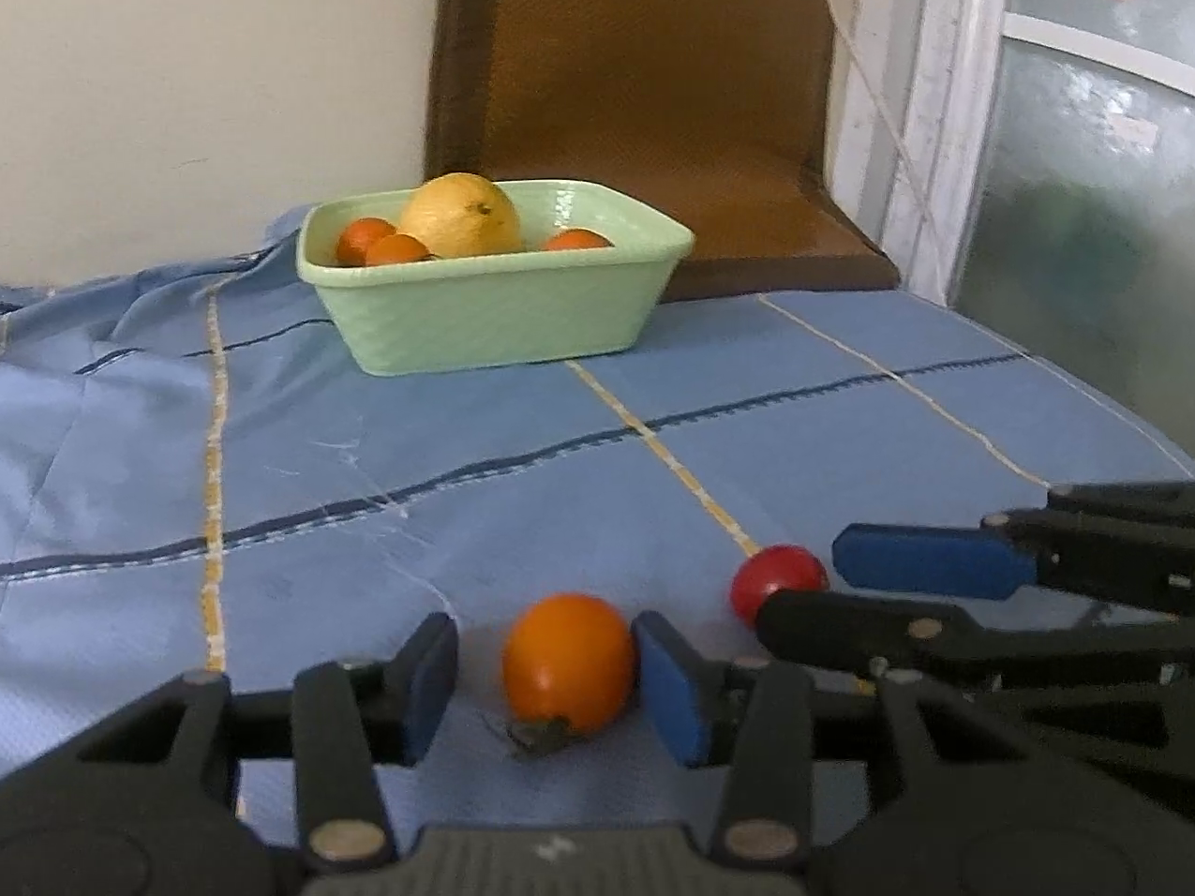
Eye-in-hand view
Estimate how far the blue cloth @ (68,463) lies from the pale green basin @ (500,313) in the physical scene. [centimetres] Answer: 18.3
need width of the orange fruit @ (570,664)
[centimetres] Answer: 2.8
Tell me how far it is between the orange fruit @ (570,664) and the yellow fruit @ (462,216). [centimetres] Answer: 24.8
